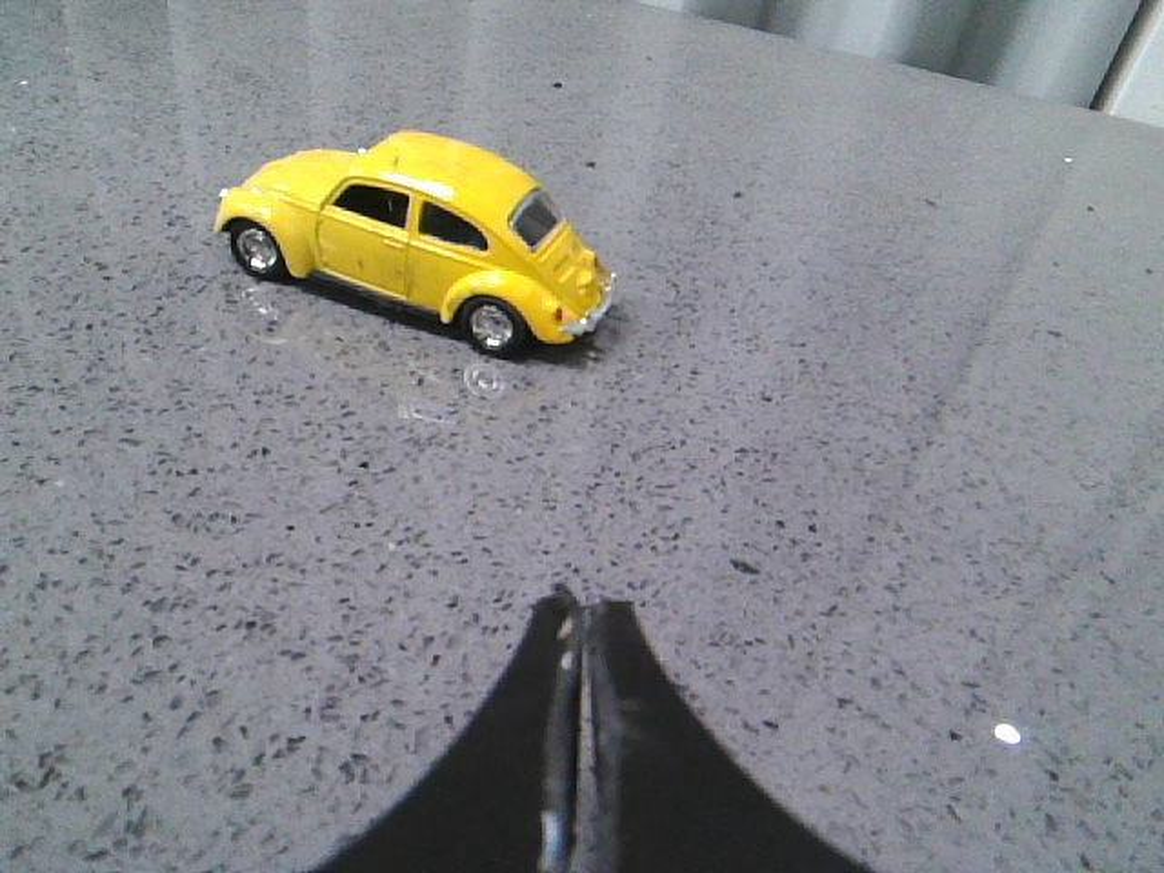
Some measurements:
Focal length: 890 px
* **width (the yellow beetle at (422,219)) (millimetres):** 45
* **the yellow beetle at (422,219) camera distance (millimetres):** 225
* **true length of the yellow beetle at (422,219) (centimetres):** 10.2
